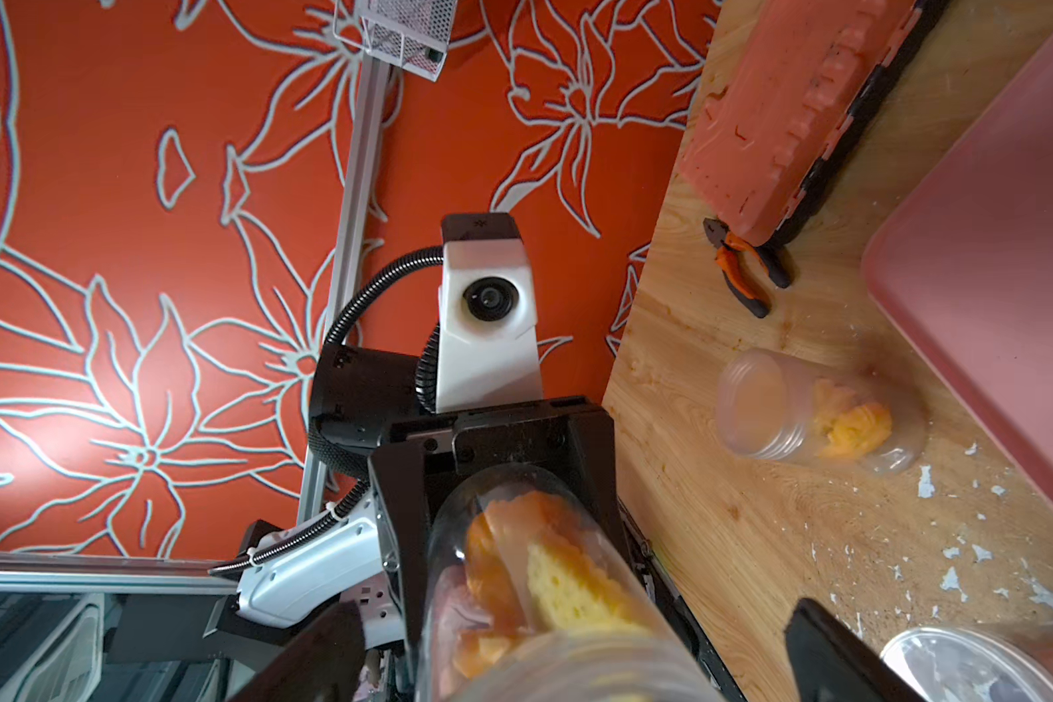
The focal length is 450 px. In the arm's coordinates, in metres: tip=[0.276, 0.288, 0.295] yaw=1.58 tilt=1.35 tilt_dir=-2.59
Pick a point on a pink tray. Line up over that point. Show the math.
Pink tray: at (1048, 262)
Going straight down, the gripper lands at: (621, 625)
Gap right in the picture ≈ 0.033 m
Gap up in the picture ≈ 0.173 m
Picture right, in the arm's axes = (cos(yaw), sin(yaw)) = (cos(1.58), sin(1.58)) = (-0.009, 1.000)
Picture up, in the arm's axes = (-sin(yaw), cos(yaw)) = (-1.000, -0.009)
Move = gap right × picture right + gap up × picture up = 0.033 × (-0.009, 1.000) + 0.173 × (-1.000, -0.009) = (-0.173, 0.031) m
New position = tip + move = (0.276, 0.288) + (-0.173, 0.031) = (0.103, 0.319) m
Length of the move = √((-0.173)² + 0.031²) = 0.176 m
Lined up before the move (within 0.02 m)? 0.176 ≥ 0.02, so no
